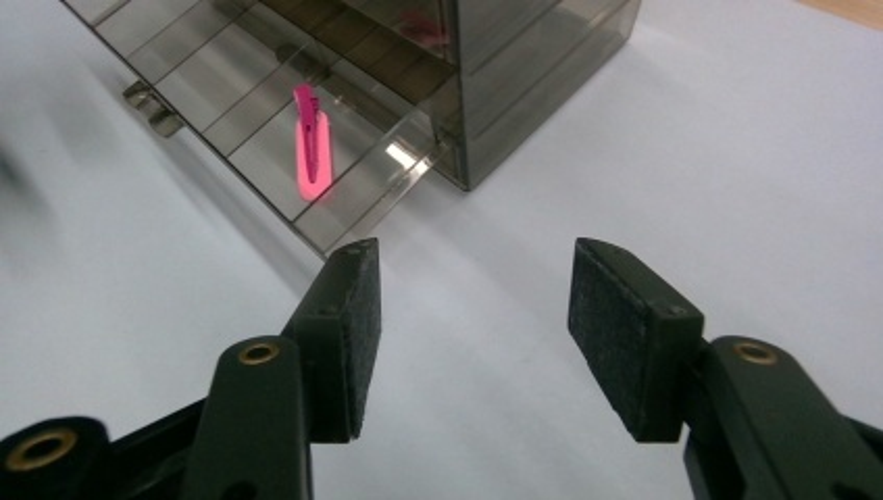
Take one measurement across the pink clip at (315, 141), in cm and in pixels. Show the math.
Physical size ≈ 1.4 cm
Opposite edges: (297, 143), (330, 141)
Size in pixels = √((330 - 297)² + (143 - 141)²) = 33 px
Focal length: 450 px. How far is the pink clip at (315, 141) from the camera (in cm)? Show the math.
Depth = focal length · physical size / size in pixels = 450 · 1.4 / 33 = 19.1 cm
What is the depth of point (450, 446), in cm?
16.7
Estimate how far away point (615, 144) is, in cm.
21.8
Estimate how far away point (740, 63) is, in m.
0.23
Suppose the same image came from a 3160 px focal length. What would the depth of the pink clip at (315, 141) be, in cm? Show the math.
Depth = focal length · physical size / size in pixels = 3160 · 1.4 / 33 = 134.1 cm
